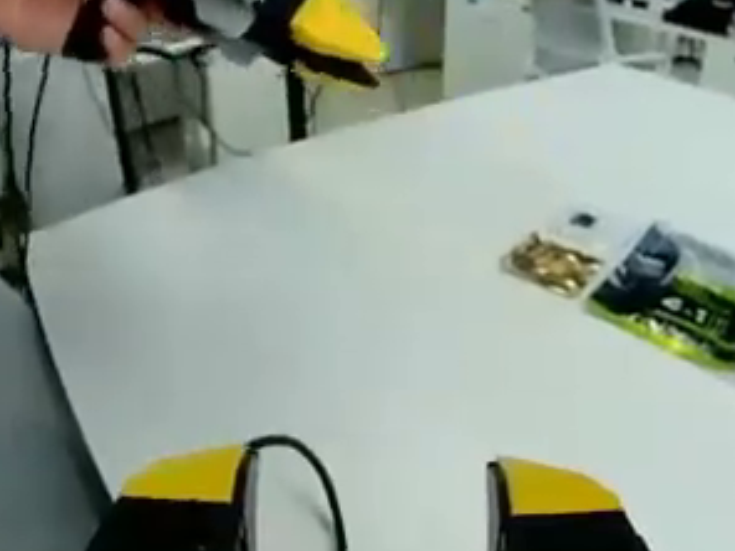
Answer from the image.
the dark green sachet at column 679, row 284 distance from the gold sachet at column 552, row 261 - 9.9 cm.
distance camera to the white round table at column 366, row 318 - 33.0 cm.
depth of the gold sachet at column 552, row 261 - 37.8 cm.
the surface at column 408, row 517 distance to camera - 21.5 cm.
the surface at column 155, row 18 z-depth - 25.1 cm.
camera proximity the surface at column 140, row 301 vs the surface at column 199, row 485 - The surface at column 199, row 485.
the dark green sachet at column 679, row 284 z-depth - 33.5 cm.
